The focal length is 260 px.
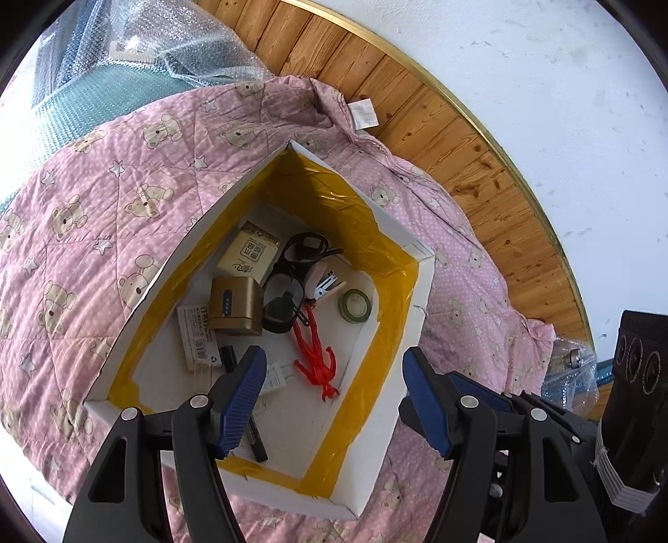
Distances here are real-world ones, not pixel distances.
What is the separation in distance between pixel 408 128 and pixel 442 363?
0.459m

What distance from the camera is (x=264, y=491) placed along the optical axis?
0.136 m

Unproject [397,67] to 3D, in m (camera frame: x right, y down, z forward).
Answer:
(0.119, -0.404, 0.343)

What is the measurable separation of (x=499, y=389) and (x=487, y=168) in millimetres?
506

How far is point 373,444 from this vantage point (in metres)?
0.193

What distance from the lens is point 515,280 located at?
1.908 feet

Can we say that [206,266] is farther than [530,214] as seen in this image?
No

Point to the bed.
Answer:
[104,208]

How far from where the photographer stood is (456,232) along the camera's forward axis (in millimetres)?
535

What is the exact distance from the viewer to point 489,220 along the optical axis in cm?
50.5

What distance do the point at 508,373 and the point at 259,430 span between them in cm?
61.0

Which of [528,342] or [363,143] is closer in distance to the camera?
[363,143]

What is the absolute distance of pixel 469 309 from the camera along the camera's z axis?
506 millimetres

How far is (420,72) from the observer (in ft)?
1.095

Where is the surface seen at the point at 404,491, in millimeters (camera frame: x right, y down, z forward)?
(110, 325, 289)

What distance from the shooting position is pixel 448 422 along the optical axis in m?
0.066

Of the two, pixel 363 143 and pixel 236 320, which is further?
pixel 363 143

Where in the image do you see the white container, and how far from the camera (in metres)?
[411,317], 0.266 metres

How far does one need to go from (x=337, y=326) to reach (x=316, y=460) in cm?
17.5
